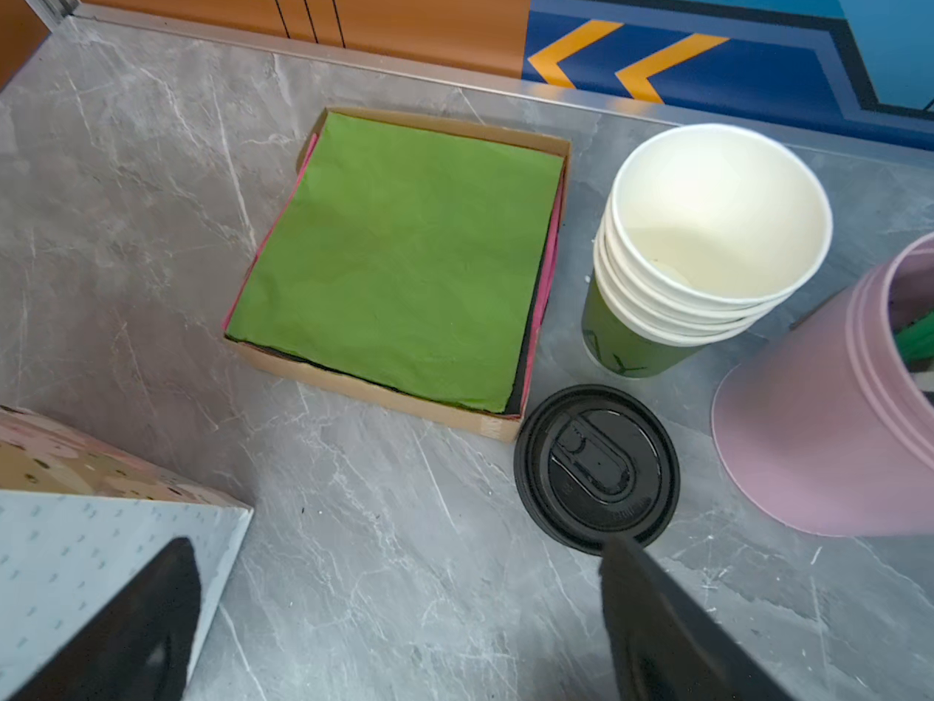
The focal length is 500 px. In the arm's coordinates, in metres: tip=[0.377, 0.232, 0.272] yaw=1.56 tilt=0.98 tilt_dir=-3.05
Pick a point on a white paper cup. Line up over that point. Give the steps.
White paper cup: pixel (718, 219)
Where the gripper would land: (457, 578)
Gap right in the picture ≈ 0.153 m
Gap up in the picture ≈ 0.160 m
Picture right, in the arm's axes = (cos(yaw), sin(yaw)) = (cos(1.56), sin(1.56)) = (0.011, 1.000)
Picture up, in the arm's axes = (-sin(yaw), cos(yaw)) = (-1.000, 0.011)
Move = gap right × picture right + gap up × picture up = 0.153 × (0.011, 1.000) + 0.160 × (-1.000, 0.011) = (-0.158, 0.155) m
Target = tip + move = (0.377, 0.232) + (-0.158, 0.155) = (0.219, 0.387) m
Distance to move = √((-0.158)² + 0.155²) = 0.221 m
Already lined up (within 0.02 m)? 0.221 ≥ 0.02, so no
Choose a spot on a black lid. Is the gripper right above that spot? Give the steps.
Black lid: pixel (594, 453)
Where the gripper would land: (457, 578)
Gap right in the picture ≈ 0.084 m
Gap up in the picture ≈ 0.059 m
Picture right, in the arm's axes = (cos(yaw), sin(yaw)) = (cos(1.56), sin(1.56)) = (0.011, 1.000)
Picture up, in the arm's axes = (-sin(yaw), cos(yaw)) = (-1.000, 0.011)
Move = gap right × picture right + gap up × picture up = 0.084 × (0.011, 1.000) + 0.059 × (-1.000, 0.011) = (-0.058, 0.085) m
Target = tip + move = (0.377, 0.232) + (-0.058, 0.085) = (0.319, 0.317) m
Distance to move = √((-0.058)² + 0.085²) = 0.103 m
Lined up (within 0.02 m)? 0.103 ≥ 0.02, so no
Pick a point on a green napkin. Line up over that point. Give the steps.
Green napkin: pixel (393, 281)
Where the gripper would land: (457, 578)
Gap right in the picture ≈ -0.037 m
Gap up in the picture ≈ 0.176 m
Picture right, in the arm's axes = (cos(yaw), sin(yaw)) = (cos(1.56), sin(1.56)) = (0.011, 1.000)
Picture up, in the arm's axes = (-sin(yaw), cos(yaw)) = (-1.000, 0.011)
Move = gap right × picture right + gap up × picture up = -0.037 × (0.011, 1.000) + 0.176 × (-1.000, 0.011) = (-0.176, -0.035) m
Target = tip + move = (0.377, 0.232) + (-0.176, -0.035) = (0.201, 0.197) m
Distance to move = √((-0.176)² + (-0.035)²) = 0.179 m
Already lined up (within 0.02 m)? 0.179 ≥ 0.02, so no
